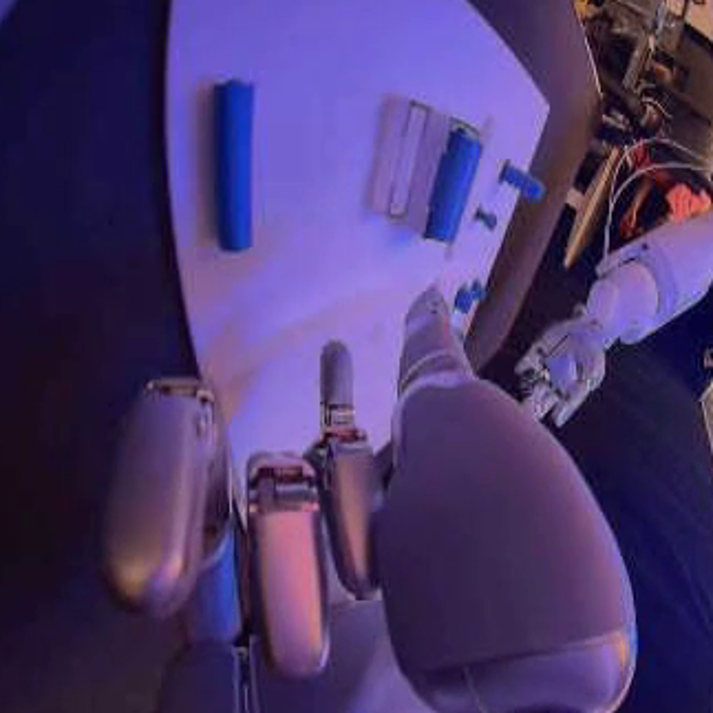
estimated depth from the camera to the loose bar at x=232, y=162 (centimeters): 9
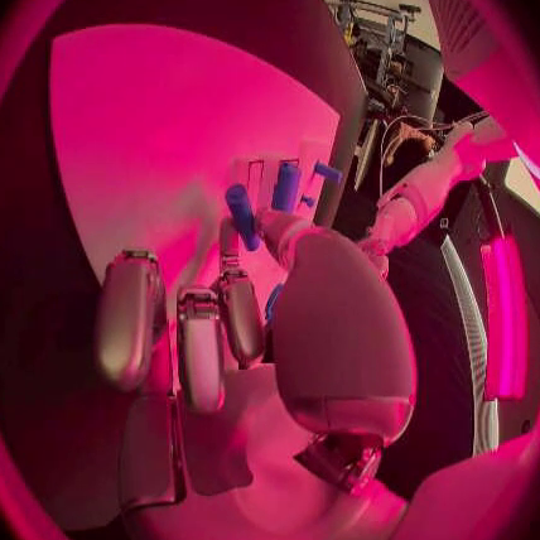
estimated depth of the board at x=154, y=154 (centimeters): 7
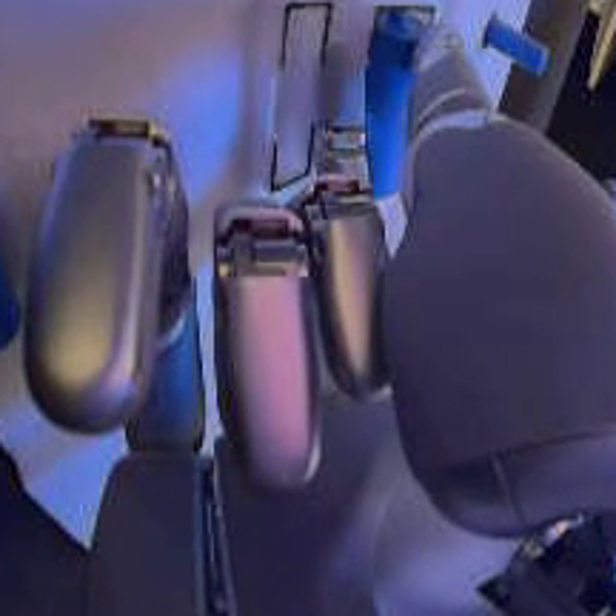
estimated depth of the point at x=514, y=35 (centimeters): 18
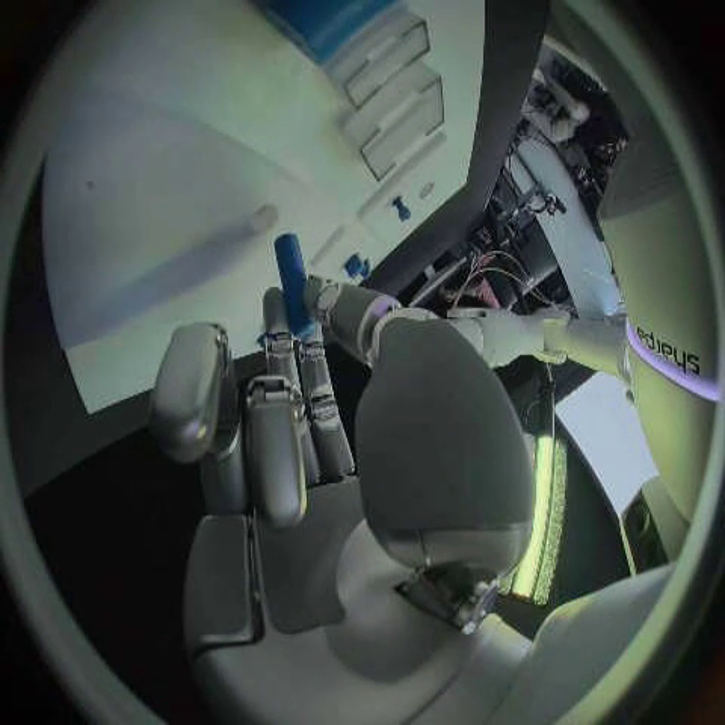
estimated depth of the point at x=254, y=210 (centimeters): 11
